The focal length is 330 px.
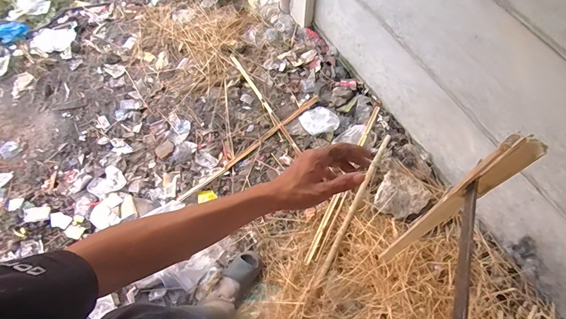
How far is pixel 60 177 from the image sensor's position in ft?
5.359

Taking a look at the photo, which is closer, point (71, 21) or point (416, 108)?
point (416, 108)

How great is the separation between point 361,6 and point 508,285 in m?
1.369

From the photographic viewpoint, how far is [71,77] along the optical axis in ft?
5.918

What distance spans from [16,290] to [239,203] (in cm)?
24.3

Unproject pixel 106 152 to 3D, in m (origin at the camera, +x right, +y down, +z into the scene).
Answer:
(-0.898, -0.035, 1.695)

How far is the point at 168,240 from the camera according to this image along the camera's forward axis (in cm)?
43.2

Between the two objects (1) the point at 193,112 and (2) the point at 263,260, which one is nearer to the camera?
(2) the point at 263,260

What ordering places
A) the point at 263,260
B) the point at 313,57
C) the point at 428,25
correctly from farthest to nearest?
the point at 313,57 → the point at 263,260 → the point at 428,25

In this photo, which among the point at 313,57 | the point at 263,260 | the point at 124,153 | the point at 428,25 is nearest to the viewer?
the point at 428,25

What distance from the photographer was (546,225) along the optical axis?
1204 millimetres

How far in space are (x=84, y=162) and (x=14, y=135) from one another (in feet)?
1.215

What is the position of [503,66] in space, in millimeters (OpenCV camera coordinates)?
(690, -291, 1044)

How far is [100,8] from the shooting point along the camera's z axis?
2015 millimetres

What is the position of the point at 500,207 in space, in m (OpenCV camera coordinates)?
(0.893, 0.195, 1.367)

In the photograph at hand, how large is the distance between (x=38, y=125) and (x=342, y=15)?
5.484 ft

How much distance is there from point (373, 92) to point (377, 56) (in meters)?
0.212

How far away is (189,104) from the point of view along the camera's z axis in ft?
5.899

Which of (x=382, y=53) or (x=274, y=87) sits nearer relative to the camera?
(x=382, y=53)

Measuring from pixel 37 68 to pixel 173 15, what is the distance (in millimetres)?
786

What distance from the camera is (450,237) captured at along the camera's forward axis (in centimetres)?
145.4

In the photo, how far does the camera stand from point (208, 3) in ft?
6.732

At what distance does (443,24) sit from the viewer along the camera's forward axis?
3.960ft
